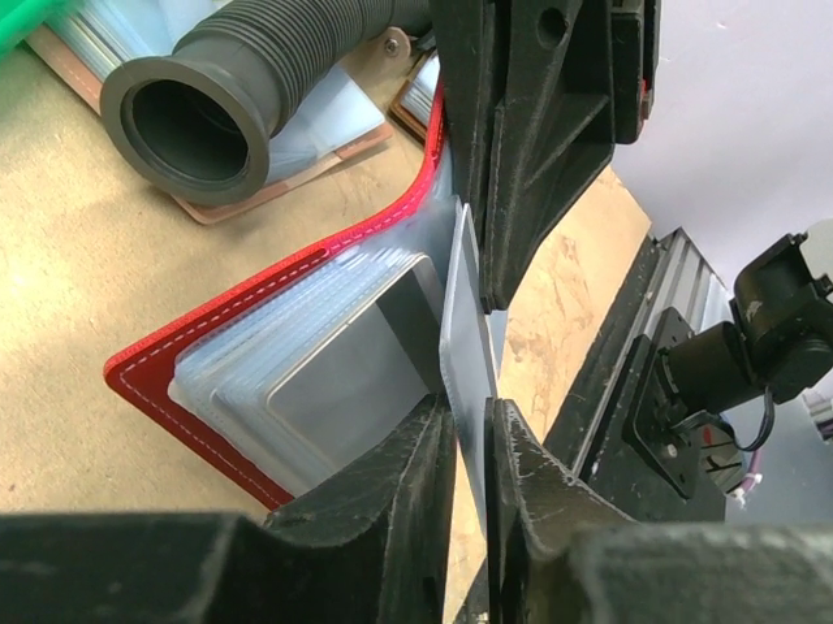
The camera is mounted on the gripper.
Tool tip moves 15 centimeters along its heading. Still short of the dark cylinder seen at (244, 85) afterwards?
No

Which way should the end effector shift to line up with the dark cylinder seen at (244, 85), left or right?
I'm going with left.

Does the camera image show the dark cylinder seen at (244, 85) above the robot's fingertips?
Yes.

